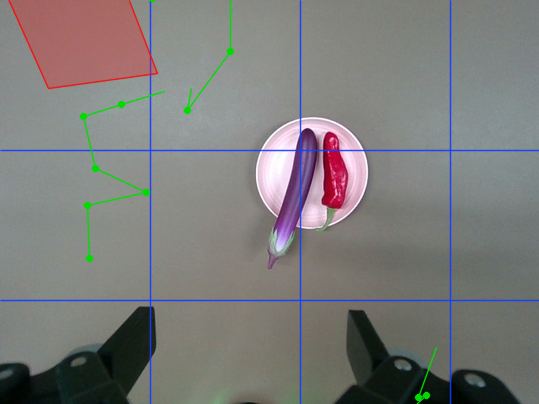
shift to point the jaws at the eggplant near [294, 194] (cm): right: 5 / up: 5
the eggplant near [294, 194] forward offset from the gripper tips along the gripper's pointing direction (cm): 39
